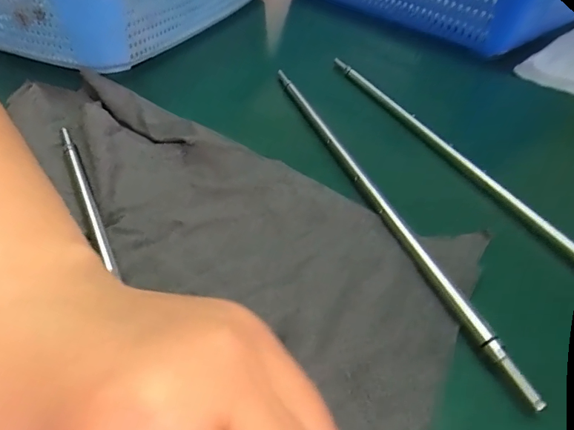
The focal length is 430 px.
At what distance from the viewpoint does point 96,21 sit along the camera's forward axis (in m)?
0.297

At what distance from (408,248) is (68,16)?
27.1 cm

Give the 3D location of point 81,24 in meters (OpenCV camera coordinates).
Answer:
(-0.143, -0.133, 0.298)

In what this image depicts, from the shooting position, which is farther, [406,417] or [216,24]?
[216,24]

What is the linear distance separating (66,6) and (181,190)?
16.5 centimetres

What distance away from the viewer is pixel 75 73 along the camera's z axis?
33.7cm

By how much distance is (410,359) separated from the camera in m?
0.168

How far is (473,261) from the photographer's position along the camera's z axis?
0.220m

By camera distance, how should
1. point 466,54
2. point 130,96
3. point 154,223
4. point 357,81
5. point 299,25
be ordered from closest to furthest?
point 154,223
point 130,96
point 357,81
point 466,54
point 299,25

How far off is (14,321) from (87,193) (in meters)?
0.106

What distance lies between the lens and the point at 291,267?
20.0cm

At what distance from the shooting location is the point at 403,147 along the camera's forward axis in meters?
0.327

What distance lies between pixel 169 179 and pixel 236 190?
0.039 metres

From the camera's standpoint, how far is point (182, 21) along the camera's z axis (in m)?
0.370

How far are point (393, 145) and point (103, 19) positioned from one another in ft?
0.764

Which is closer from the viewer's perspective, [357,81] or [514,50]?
[357,81]

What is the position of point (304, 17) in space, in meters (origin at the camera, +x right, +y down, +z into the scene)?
(0.022, -0.248, 0.535)

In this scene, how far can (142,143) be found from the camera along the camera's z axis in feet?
0.868

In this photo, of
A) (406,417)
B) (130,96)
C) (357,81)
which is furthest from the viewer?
(357,81)

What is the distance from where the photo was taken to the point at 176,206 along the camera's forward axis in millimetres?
222

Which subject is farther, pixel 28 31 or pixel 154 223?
pixel 28 31

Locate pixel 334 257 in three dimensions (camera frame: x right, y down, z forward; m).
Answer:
(0.023, 0.020, 0.204)

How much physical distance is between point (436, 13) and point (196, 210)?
13.73 inches
